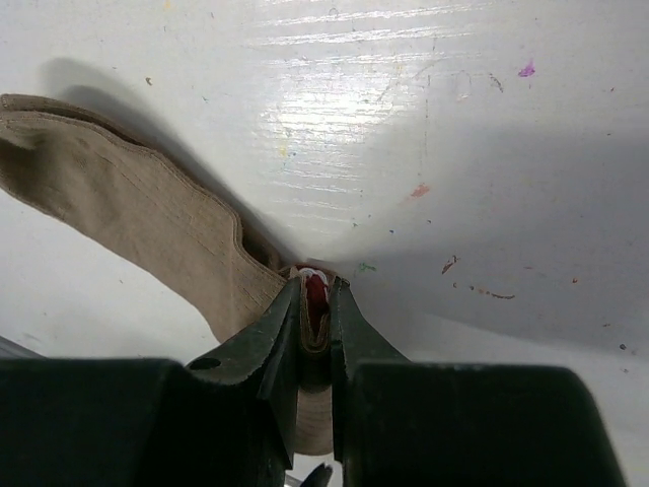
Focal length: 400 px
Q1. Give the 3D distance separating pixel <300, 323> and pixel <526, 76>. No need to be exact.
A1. About 8 centimeters apart.

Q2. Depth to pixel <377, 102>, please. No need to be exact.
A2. Somewhere near 11 centimeters.

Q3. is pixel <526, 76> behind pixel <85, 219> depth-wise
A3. no

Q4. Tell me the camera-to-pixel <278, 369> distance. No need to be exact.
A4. 7 centimeters, roughly.

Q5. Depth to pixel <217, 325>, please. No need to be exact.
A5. 20 centimeters.

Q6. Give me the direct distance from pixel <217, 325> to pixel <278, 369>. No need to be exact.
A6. Roughly 14 centimeters in a straight line.

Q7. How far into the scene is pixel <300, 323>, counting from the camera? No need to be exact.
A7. 10 centimeters.

